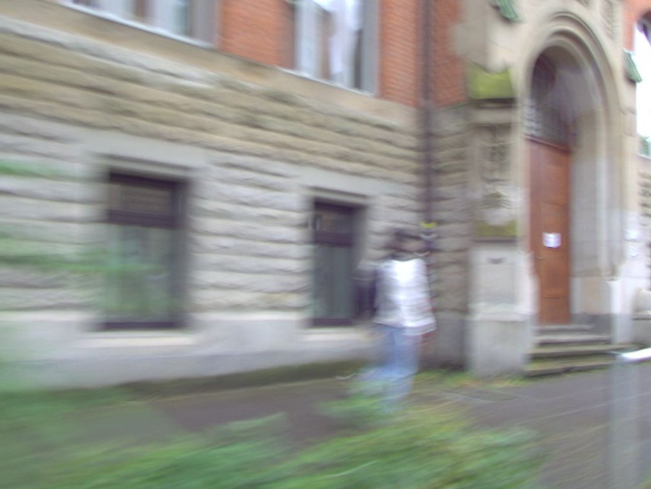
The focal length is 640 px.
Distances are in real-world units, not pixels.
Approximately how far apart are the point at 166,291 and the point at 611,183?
8.08 metres

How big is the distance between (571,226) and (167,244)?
24.5 ft

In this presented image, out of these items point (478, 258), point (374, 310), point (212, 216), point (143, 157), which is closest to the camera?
point (374, 310)

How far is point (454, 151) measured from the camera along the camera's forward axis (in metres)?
9.37

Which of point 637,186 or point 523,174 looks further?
point 637,186

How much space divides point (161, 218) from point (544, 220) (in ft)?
22.0

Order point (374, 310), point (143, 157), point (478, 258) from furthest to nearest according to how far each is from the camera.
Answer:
1. point (478, 258)
2. point (143, 157)
3. point (374, 310)

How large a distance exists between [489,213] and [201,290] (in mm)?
3925

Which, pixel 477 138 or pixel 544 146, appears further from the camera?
pixel 544 146

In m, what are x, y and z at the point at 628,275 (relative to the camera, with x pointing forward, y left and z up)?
(11.26, -5.23, -0.52)

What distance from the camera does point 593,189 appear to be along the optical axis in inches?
453

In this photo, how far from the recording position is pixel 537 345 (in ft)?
30.8

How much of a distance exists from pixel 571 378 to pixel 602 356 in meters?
1.75

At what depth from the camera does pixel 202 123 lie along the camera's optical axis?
727cm

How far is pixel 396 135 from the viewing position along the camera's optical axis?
30.5 feet

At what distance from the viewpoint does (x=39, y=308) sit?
237 inches

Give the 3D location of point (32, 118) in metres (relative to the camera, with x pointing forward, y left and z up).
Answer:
(6.06, 2.79, 1.15)

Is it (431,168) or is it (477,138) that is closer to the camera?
(477,138)

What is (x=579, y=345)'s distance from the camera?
999cm

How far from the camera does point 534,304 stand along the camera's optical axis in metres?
9.41

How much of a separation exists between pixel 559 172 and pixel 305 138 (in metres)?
5.37

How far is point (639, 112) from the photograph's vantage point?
12.9 metres

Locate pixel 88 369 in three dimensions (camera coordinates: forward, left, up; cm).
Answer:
(625, 235, -120)
